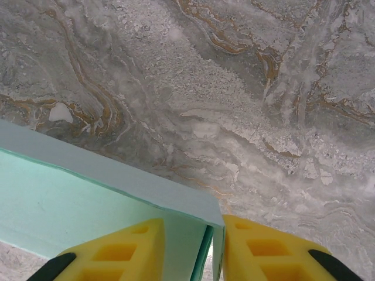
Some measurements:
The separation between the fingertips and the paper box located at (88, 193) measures 0.064 meters.
